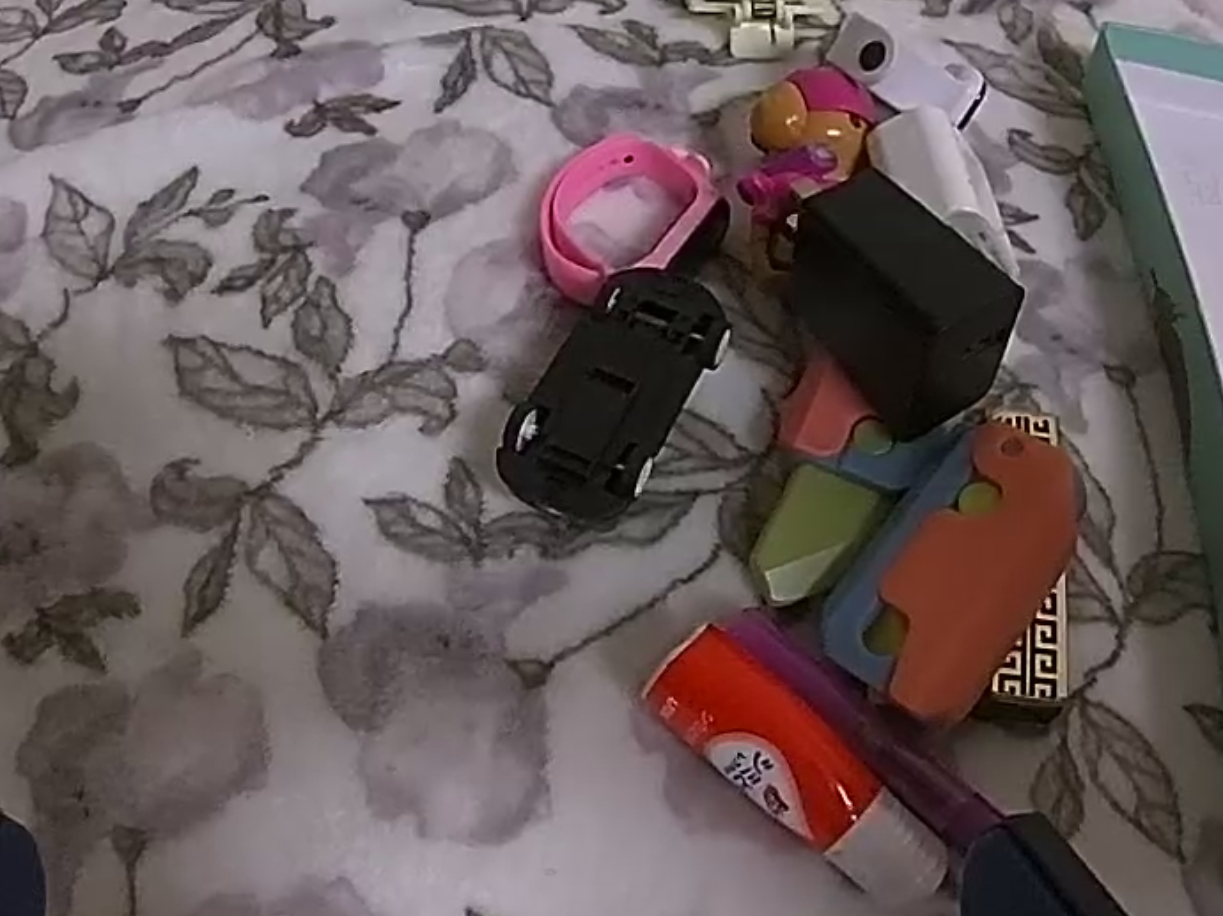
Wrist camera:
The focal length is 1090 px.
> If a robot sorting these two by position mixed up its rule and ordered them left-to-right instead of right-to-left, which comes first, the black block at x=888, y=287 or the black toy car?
The black toy car
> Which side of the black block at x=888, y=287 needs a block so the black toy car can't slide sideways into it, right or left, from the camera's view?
Left
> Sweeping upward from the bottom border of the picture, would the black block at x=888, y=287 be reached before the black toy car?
No
